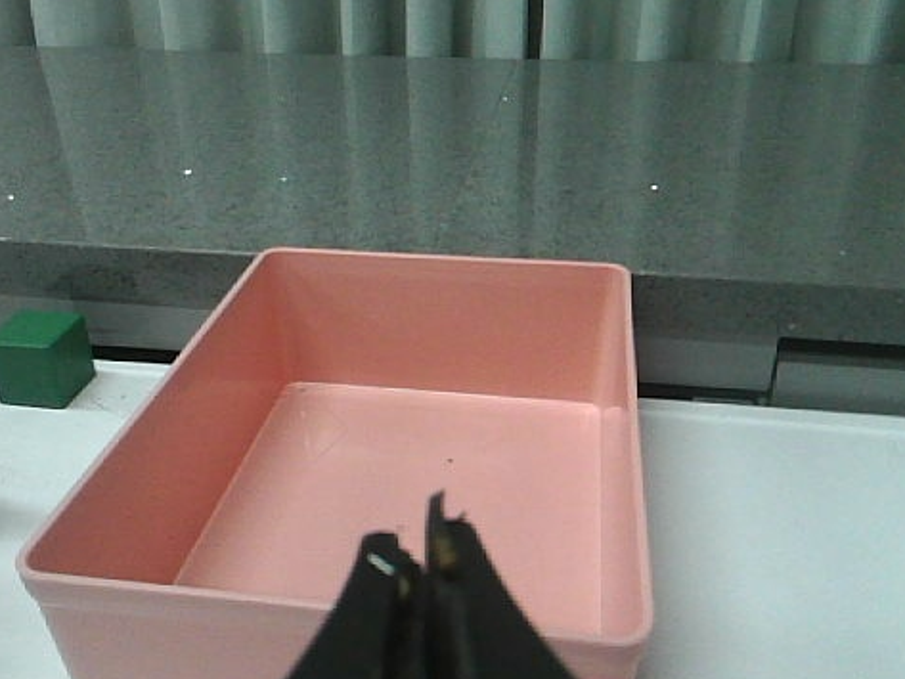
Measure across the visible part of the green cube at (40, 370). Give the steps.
Actual size ≈ 6.7 cm
Edges: (40, 310), (40, 406)
Size in the image = 406 - 310 = 96 px
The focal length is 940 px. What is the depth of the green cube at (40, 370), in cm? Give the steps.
Depth = focal length * actual size / size in the image = 940 * 6.7 / 96 = 65.6 cm
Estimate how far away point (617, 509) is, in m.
0.448
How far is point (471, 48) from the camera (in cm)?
120.2
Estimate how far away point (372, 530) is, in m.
0.520
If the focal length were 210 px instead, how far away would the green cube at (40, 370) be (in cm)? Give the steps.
Depth = focal length * actual size / size in the image = 210 * 6.7 / 96 = 14.7 cm
